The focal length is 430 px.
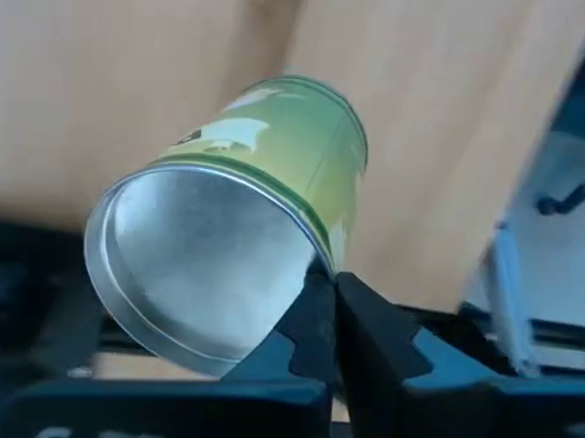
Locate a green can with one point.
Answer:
(237, 220)

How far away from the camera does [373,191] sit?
1.013ft

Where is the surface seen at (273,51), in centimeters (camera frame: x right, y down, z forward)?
(-1.3, -11.7, 30.0)

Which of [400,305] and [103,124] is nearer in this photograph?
[103,124]

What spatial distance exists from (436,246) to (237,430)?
0.327 m

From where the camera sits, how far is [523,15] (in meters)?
0.280

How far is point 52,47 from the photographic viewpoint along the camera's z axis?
0.270 meters

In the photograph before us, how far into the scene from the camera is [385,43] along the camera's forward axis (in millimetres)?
269

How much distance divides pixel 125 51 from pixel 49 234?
0.455ft

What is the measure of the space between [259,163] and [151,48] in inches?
8.76

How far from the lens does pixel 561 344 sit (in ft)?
1.485

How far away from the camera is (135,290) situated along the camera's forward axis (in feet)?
0.413

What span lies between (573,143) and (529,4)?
1.169m

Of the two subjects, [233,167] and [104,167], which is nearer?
[233,167]

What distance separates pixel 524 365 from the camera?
0.326m

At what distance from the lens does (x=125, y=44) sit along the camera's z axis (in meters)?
0.278

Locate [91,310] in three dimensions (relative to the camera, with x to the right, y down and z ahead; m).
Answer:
(-0.149, 0.068, 0.317)

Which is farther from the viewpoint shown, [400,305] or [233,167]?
[400,305]
